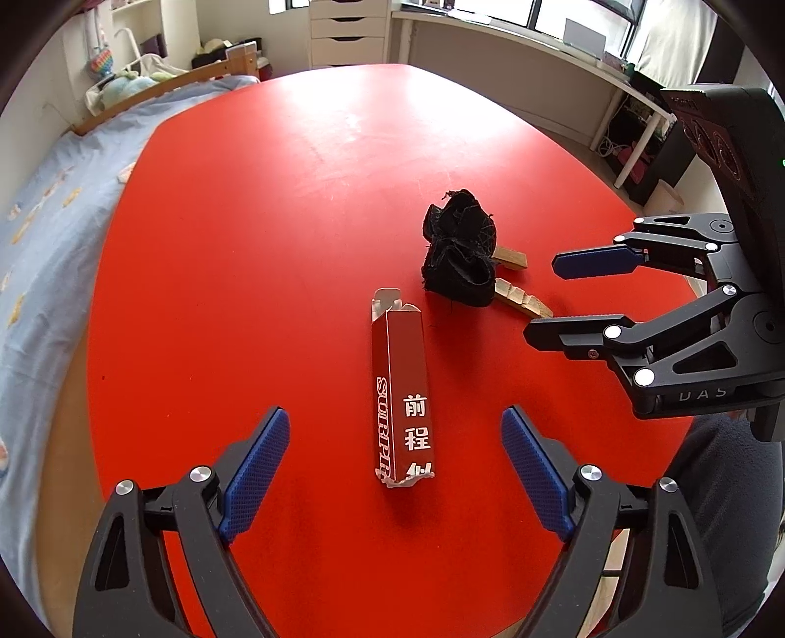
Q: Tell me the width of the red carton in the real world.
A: About 2.4 cm across.
